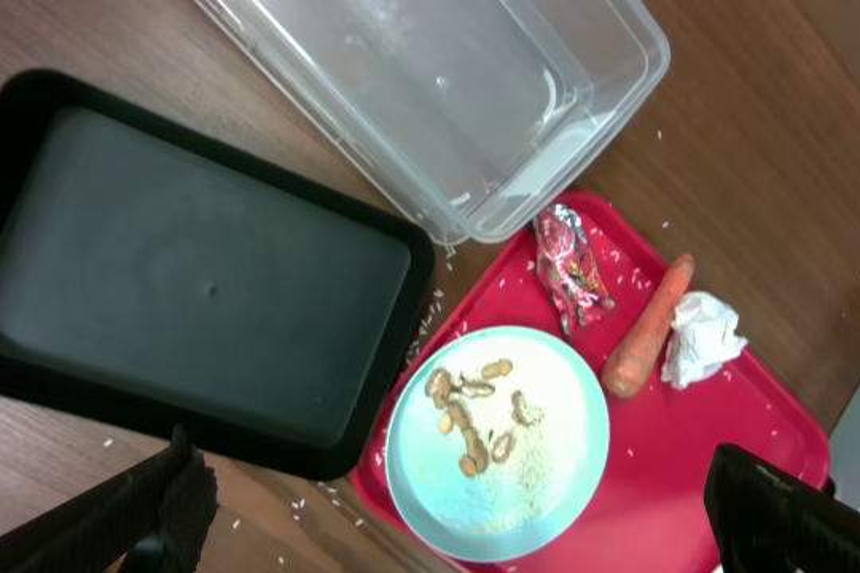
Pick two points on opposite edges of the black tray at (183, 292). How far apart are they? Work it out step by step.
Actual span ≈ 19.4 cm
Edges: (119, 425), (230, 149)
Span in pixels = √((230 − 119)² + (425 − 149)²) = 297 px
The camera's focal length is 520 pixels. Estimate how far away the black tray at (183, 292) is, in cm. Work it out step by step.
Distance from the camera = focal length × actual span ÷ span in pixels = 520 × 19.4 ÷ 297 = 34.0 cm
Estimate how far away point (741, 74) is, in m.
0.47
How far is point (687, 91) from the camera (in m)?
0.46
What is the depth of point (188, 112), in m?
0.35
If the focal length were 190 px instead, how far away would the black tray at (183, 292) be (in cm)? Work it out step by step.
Distance from the camera = focal length × actual span ÷ span in pixels = 190 × 19.4 ÷ 297 = 12.4 cm
